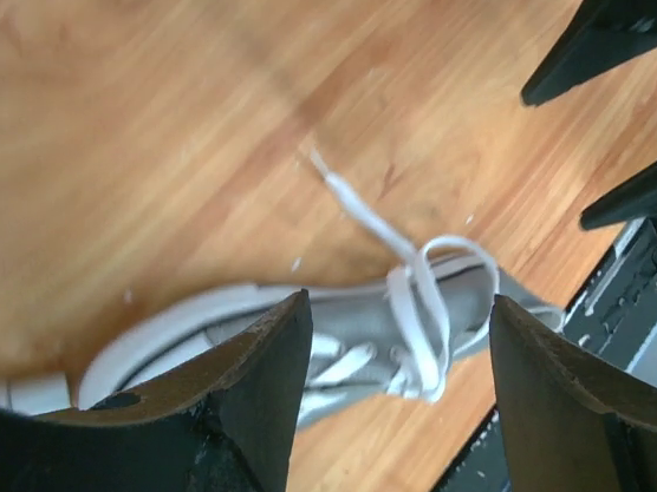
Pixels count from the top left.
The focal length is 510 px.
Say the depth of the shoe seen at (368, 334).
25.6 cm

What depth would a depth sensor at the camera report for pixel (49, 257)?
24.4 cm

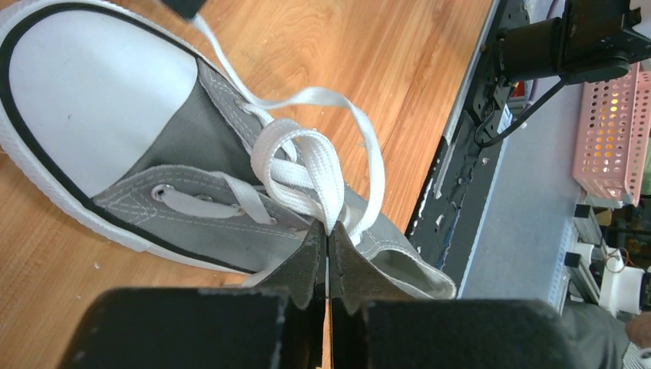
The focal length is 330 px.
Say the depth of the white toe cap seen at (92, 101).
11.9 cm

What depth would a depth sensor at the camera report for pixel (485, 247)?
42.0 cm

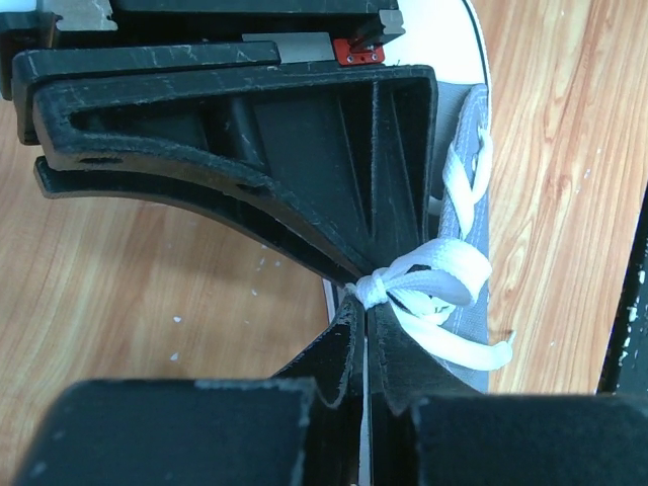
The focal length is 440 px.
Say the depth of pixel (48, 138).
8.3 cm

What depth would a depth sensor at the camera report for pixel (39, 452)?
3.4 cm

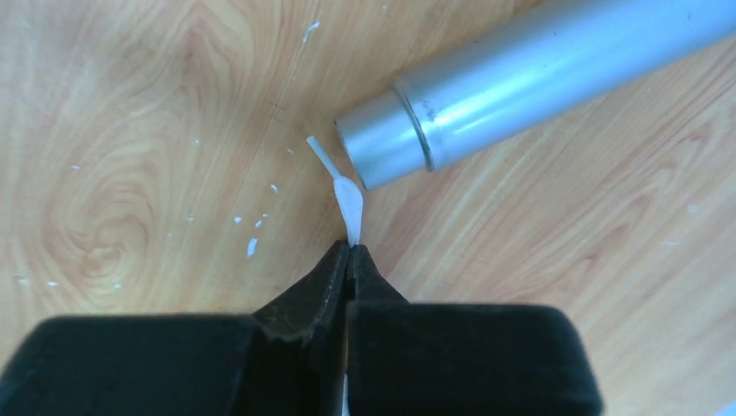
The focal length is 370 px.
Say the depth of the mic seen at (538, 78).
10.1 cm

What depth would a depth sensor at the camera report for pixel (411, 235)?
15.6 cm

